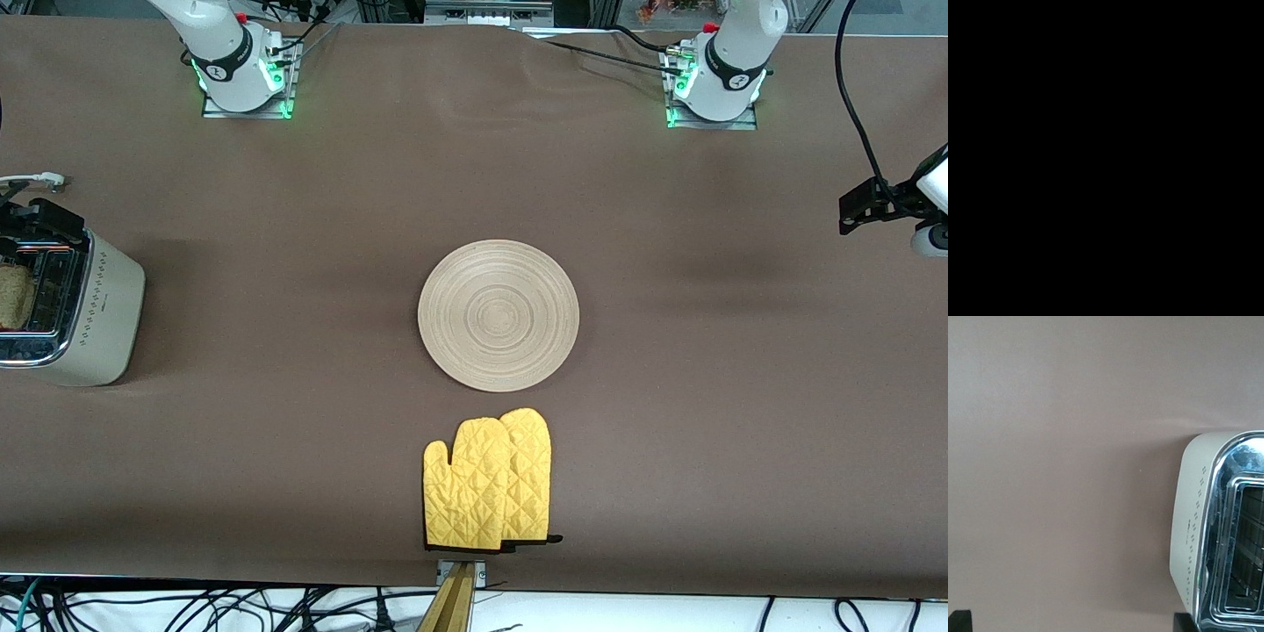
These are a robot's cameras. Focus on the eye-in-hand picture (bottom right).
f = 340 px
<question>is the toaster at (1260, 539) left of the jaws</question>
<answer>No</answer>
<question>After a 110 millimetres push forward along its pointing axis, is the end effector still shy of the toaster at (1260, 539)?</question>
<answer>Yes</answer>
